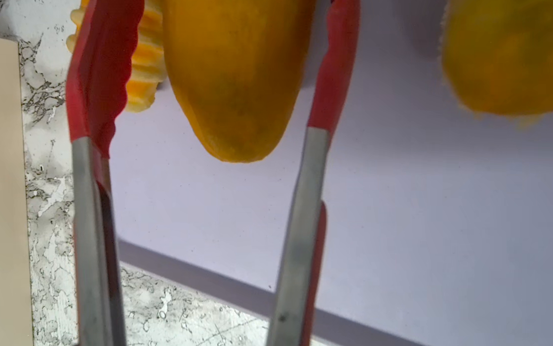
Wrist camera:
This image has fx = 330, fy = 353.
- What's the range from the camera to the smooth orange loaf at column 235, row 17?
- ~0.121 metres
- I'd like to know which is nearer the camera: the surface at column 461, row 339 or the surface at column 26, row 31.
- the surface at column 461, row 339
- Checking: how far is the surface at column 331, row 280 from my camera right now?
- ~0.189 metres
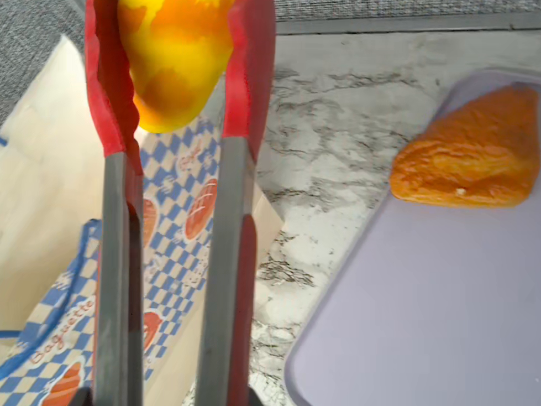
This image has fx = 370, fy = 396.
- What's the range from the camera to the surface at column 50, row 198?
- ~0.320 metres
- I'd like to know which is nearer the camera: the cream paper bag at column 20, row 199 or the yellow-orange loaf at column 180, row 20.
- the yellow-orange loaf
- Checking: how far is the surface at column 402, row 366 from my camera right now?
- ~0.384 metres
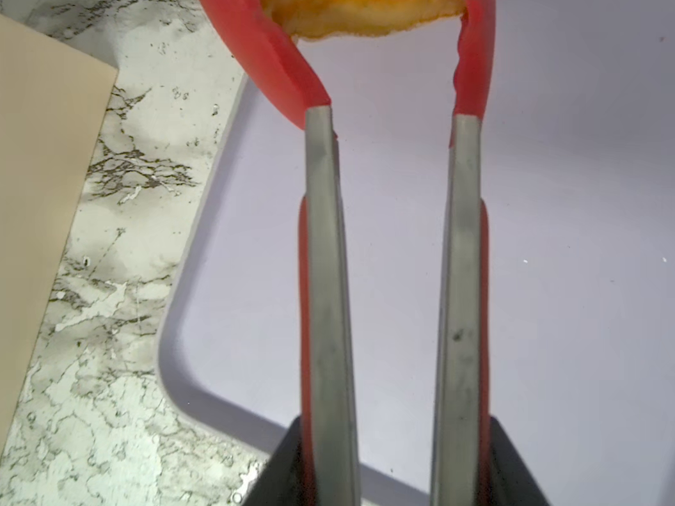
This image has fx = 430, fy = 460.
- What's the range from the camera to the surface at column 394, row 178?
- ~0.222 metres
- I'd like to know which is nearer the camera: the surface at column 526, row 332 or the surface at column 208, row 248.
- the surface at column 526, row 332
- Checking: how far is the surface at column 569, row 174 from my camera right now?
- ~0.202 metres
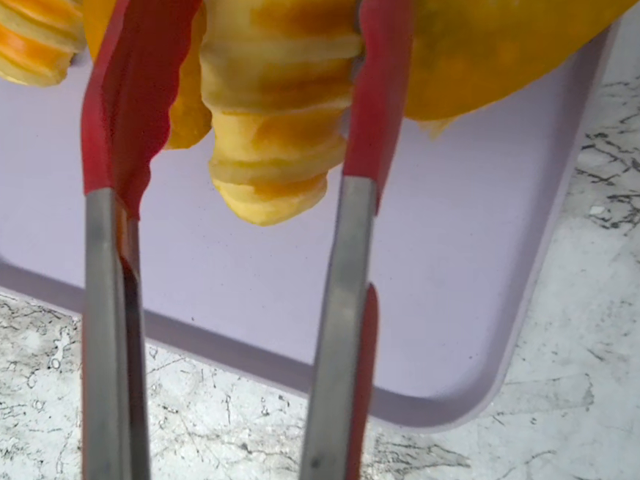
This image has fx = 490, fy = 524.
- What's the range from the camera to the pale ridged loaf at column 286, row 15?
- ~0.148 metres
- I'd like to know which is nearer the camera: the lilac tray at column 257, row 294 or the surface at column 224, row 142.
- the surface at column 224, row 142
- Checking: how far is the surface at column 323, row 341 from my camera right now?
- ~0.079 metres
